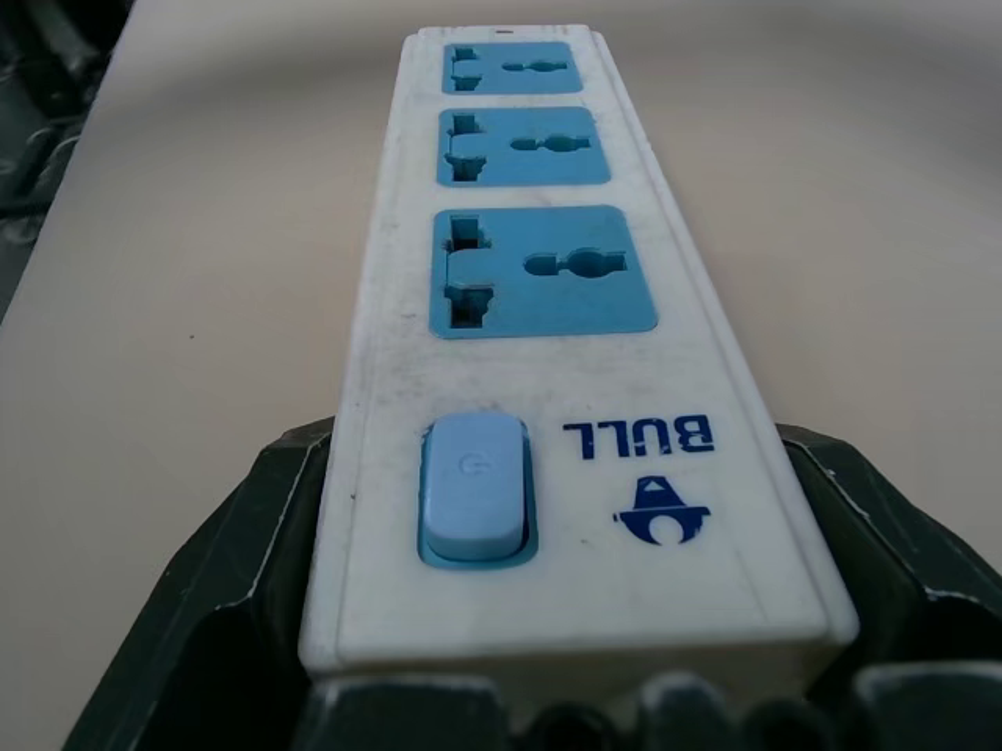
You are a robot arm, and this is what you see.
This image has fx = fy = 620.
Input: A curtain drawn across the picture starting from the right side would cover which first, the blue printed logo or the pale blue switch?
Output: the blue printed logo
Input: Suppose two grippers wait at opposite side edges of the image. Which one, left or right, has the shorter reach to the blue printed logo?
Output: right
